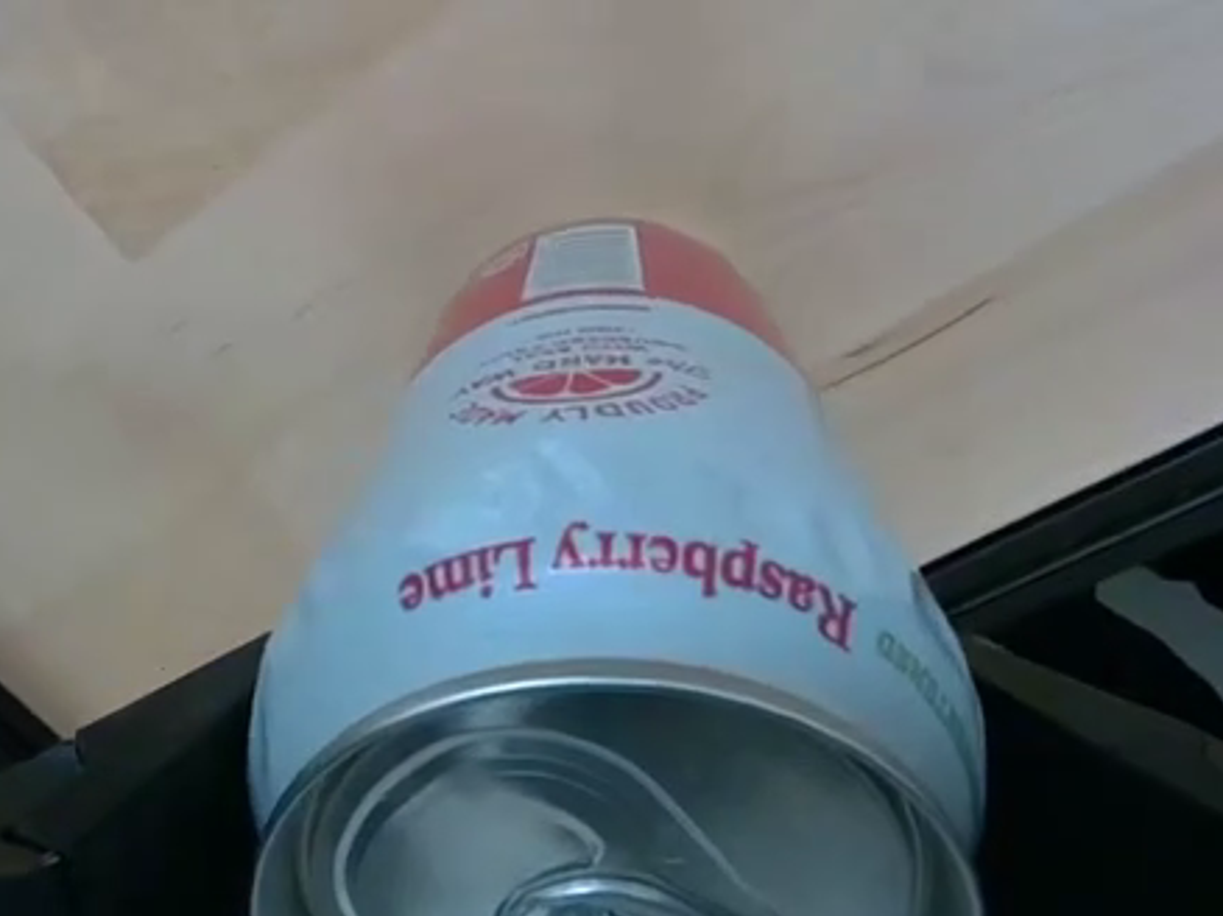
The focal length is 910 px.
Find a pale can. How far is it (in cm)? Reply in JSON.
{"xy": [612, 629], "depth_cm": 6.5}
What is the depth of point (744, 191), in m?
0.165
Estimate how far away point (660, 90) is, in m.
0.158
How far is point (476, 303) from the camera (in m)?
0.126
